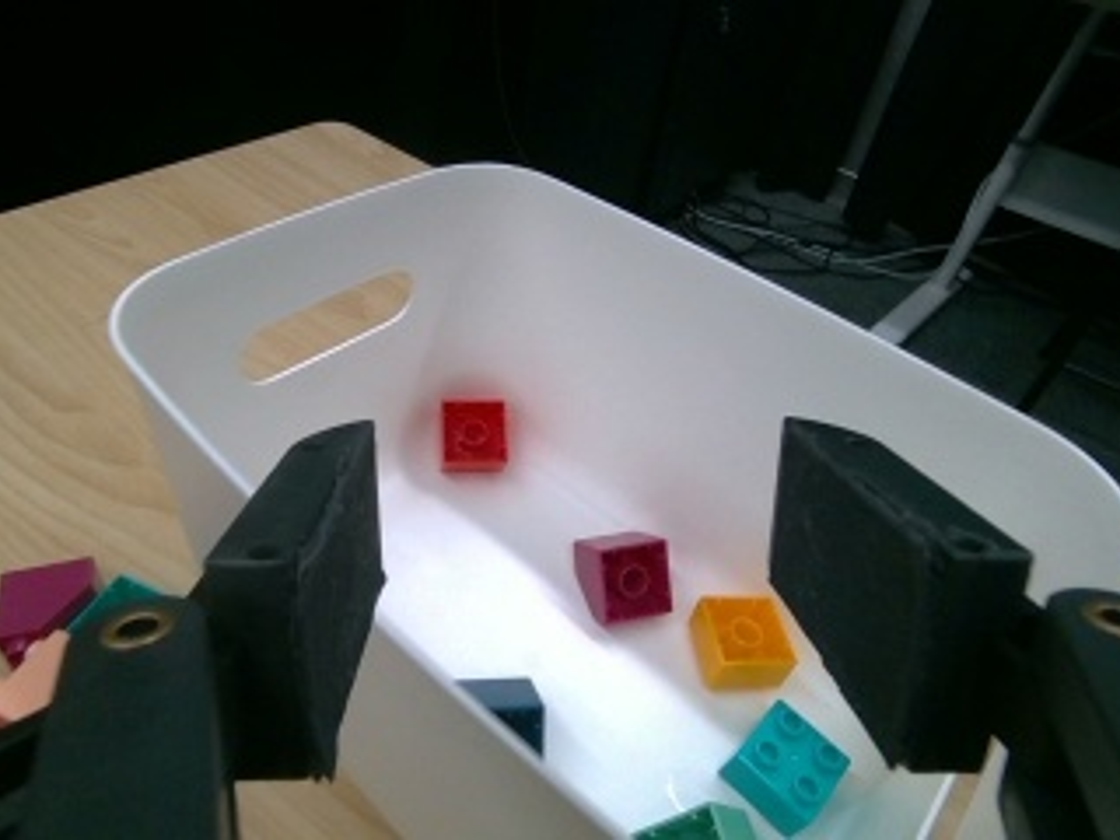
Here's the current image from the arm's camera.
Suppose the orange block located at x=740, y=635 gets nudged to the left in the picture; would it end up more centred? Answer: Yes.
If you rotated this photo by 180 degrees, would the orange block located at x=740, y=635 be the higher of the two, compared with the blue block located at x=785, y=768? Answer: No.
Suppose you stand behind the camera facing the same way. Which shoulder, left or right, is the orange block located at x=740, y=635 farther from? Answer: Left.
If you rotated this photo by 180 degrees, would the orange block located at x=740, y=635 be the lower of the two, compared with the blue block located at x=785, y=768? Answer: Yes.
